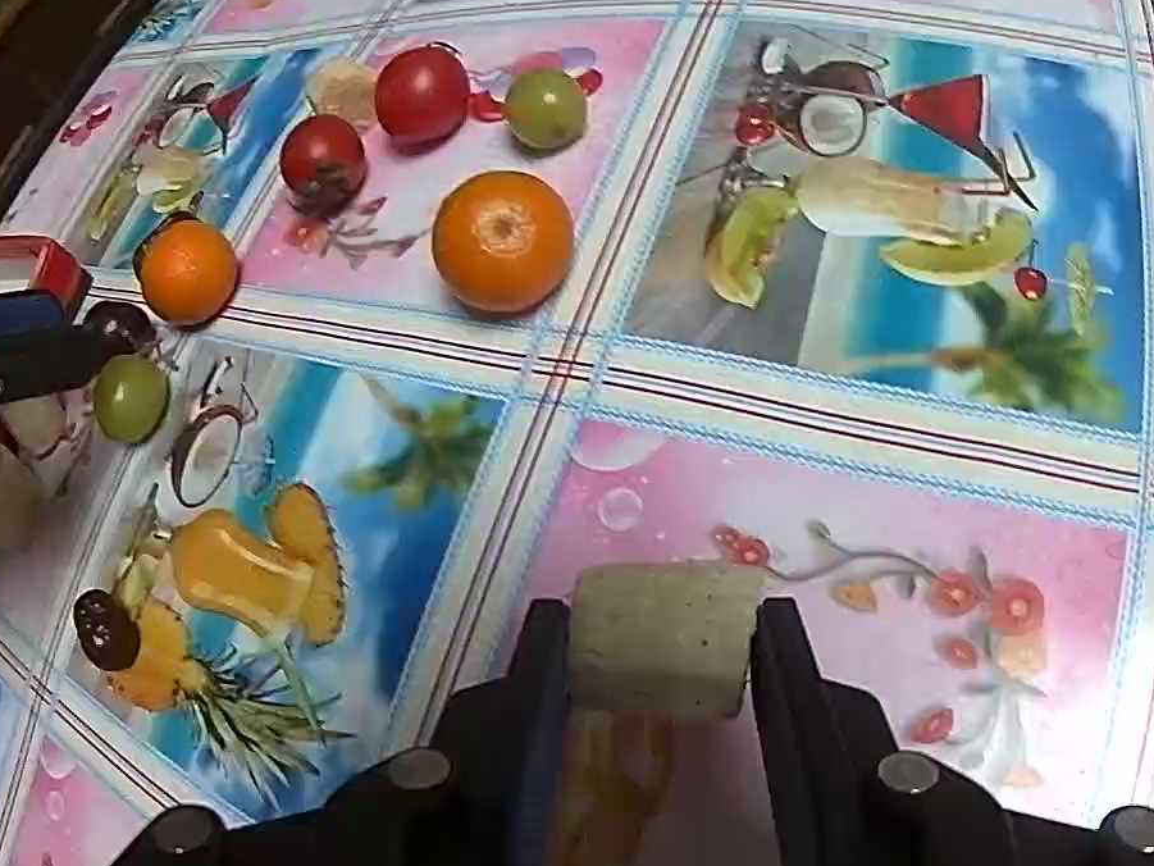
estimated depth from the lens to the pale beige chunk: 10.7 cm
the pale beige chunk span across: 2.6 cm
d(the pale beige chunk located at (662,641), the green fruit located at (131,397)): 19.3 cm
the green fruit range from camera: 20.4 cm
